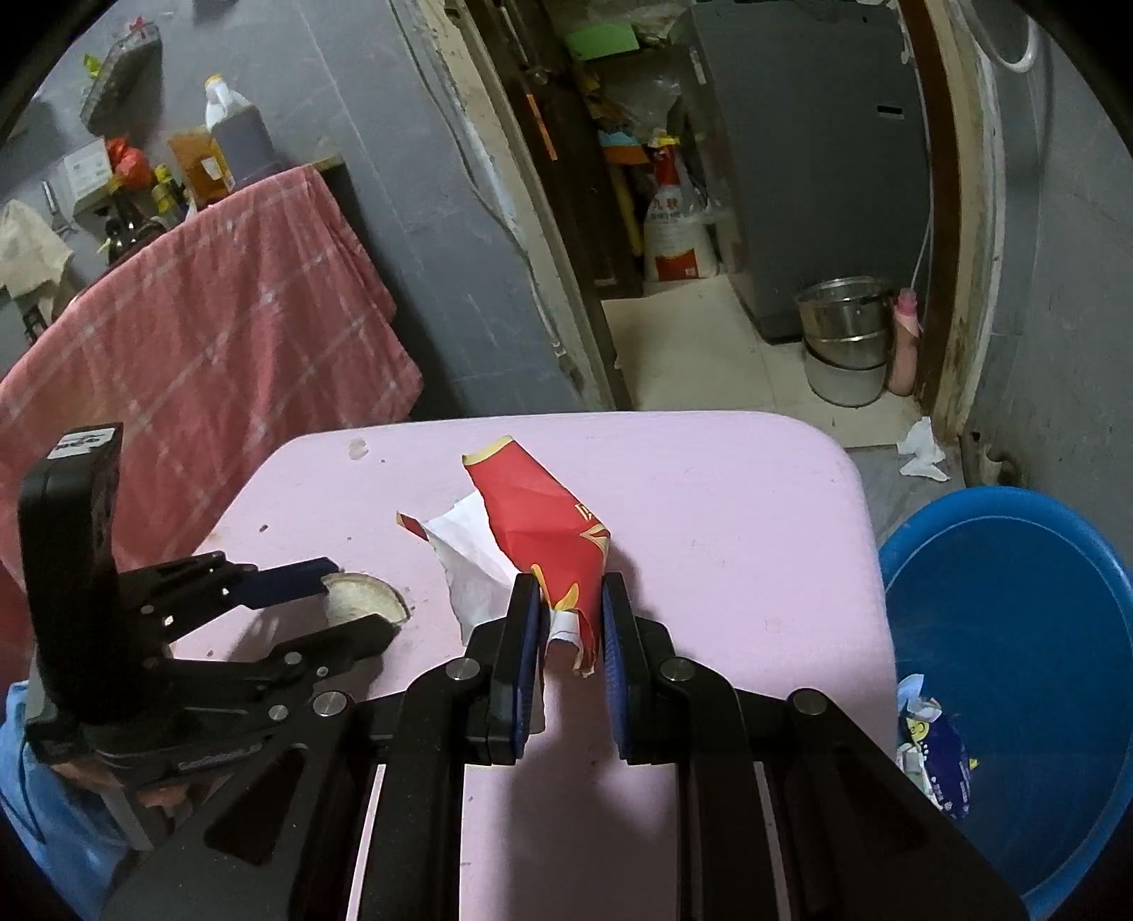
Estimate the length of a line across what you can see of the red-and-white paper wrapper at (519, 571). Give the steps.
True span ≈ 5.6 cm
Edges: (461, 625), (588, 509)
Span in the image = √((588 − 461)² + (625 − 509)²) = 172 px
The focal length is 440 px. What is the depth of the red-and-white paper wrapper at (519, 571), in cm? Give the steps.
Distance = focal length × true span ÷ span in the image = 440 × 5.6 ÷ 172 = 14.3 cm
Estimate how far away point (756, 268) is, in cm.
84.2
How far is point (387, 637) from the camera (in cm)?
16.6
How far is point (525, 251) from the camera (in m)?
0.578
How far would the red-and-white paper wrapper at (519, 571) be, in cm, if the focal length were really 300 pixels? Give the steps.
Distance = focal length × true span ÷ span in the image = 300 × 5.6 ÷ 172 = 9.8 cm
